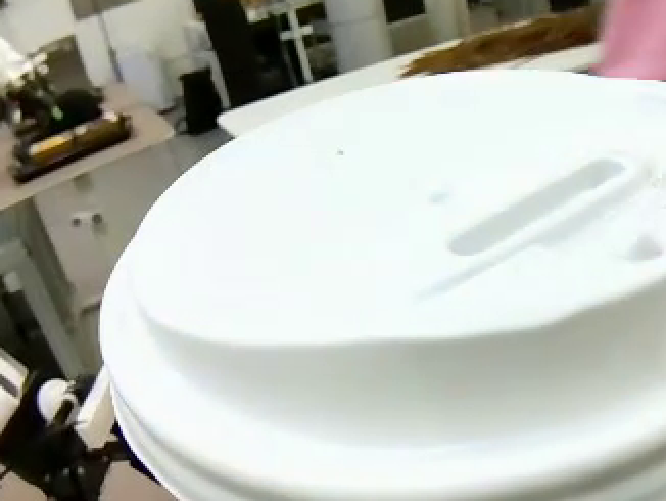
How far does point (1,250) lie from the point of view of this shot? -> roughly 2.03 m
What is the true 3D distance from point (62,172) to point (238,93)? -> roughly 2.64 m
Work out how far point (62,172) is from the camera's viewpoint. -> roughly 1.99 m
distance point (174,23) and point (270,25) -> roughly 1.40 m
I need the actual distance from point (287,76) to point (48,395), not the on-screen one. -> roughly 4.60 m
